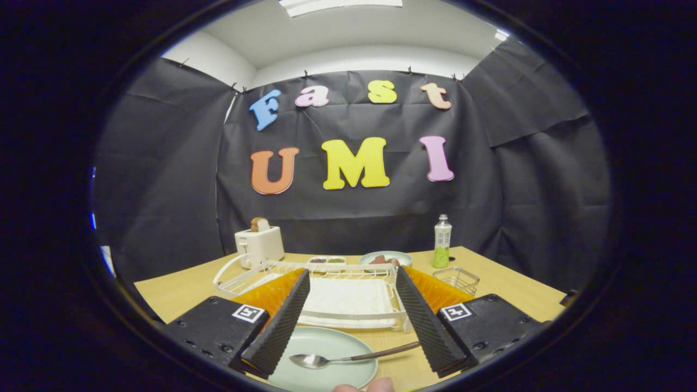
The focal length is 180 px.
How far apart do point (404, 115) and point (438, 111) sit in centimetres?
25.1

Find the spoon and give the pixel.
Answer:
[348,358]

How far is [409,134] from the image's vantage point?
0.915m

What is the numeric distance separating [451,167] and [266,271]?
41.90 inches

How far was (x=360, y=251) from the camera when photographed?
2.839 feet

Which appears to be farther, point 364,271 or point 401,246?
point 401,246

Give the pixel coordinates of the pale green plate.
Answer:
[326, 341]

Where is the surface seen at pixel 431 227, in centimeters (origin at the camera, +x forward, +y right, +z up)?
(86.5, 41.8, -17.2)

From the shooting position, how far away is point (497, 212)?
0.804 metres

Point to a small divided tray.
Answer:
(325, 261)

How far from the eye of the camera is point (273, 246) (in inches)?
25.20

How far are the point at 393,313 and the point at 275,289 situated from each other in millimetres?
208

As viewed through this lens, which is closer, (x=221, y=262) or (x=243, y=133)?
(x=221, y=262)

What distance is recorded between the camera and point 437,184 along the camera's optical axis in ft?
2.887

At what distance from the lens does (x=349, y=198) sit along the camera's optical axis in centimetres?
89.2

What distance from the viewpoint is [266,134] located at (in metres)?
0.922

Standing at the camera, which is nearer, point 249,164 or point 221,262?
point 221,262

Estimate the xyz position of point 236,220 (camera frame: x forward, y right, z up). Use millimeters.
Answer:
(894, -715, -143)

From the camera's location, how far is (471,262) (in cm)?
50.8

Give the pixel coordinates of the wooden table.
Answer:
(506, 283)

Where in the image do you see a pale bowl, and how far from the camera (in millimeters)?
(388,255), 719 millimeters

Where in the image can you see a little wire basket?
[458,279]

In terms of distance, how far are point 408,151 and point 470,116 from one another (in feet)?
2.005
